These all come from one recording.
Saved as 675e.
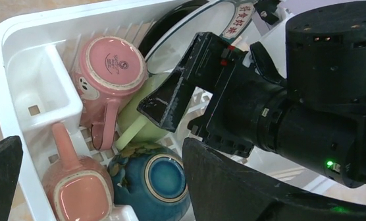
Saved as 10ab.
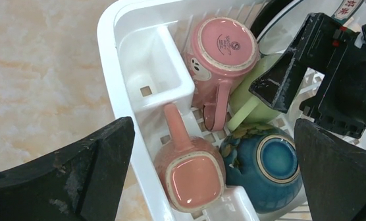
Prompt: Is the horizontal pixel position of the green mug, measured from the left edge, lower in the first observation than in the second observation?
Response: yes

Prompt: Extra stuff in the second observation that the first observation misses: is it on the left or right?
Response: left

